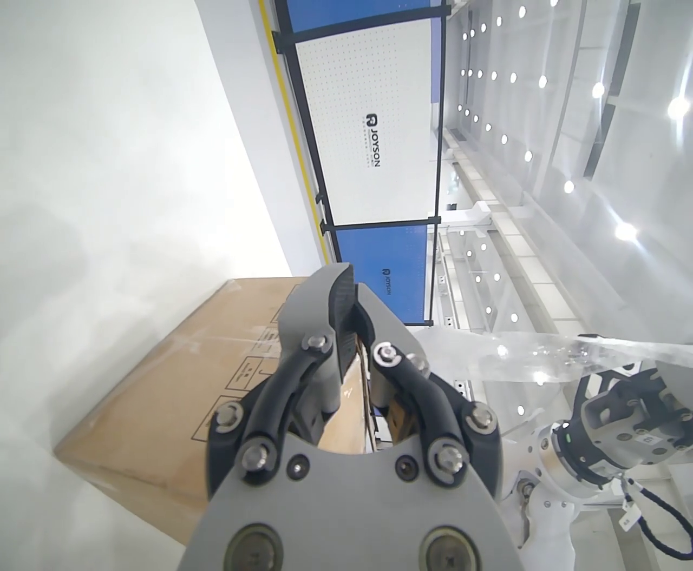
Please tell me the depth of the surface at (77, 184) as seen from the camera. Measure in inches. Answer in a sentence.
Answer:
The estimated depth of the surface at (77, 184) from the camera is 7.1 in.
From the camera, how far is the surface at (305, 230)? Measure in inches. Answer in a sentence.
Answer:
The distance from the camera to the surface at (305, 230) is 86.8 in.
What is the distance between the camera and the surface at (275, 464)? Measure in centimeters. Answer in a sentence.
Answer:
The camera sees the surface at (275, 464) at a depth of 6.2 cm.
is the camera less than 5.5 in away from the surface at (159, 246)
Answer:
no
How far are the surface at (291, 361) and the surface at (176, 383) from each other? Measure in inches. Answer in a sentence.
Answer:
Measured in 3D, the distance from the surface at (291, 361) to the surface at (176, 383) is 6.9 in.
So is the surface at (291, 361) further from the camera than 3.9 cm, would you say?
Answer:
yes
